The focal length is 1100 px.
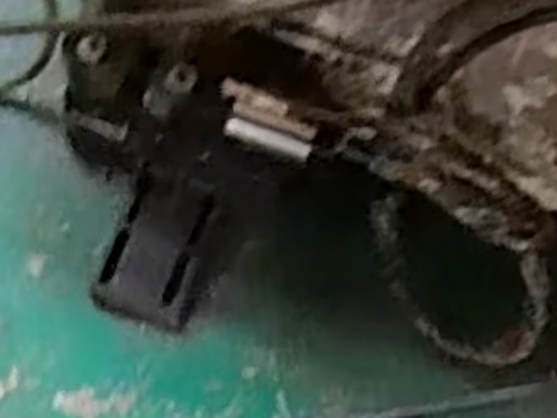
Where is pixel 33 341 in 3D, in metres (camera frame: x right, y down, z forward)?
(-0.329, 0.177, 1.442)

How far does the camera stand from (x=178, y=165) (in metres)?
1.45

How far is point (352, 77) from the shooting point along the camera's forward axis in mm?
1383

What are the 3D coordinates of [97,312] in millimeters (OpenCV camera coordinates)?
(-243, 139, 1454)

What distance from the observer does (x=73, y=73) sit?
1.43 m

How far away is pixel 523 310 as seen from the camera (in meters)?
1.39

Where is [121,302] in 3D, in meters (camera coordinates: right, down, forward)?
(-0.211, 0.125, 1.459)

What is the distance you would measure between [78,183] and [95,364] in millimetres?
249

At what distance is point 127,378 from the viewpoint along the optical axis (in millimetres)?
1442

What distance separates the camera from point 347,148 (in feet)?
4.39

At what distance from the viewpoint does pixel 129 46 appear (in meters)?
1.43

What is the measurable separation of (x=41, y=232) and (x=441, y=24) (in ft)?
1.94

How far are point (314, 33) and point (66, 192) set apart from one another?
40.0 cm

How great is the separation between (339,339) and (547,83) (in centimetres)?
42.3

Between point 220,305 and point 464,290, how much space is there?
0.32 metres

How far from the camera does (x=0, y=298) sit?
4.777 ft

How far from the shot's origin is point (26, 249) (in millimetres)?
1474

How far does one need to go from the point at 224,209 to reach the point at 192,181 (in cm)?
5.6
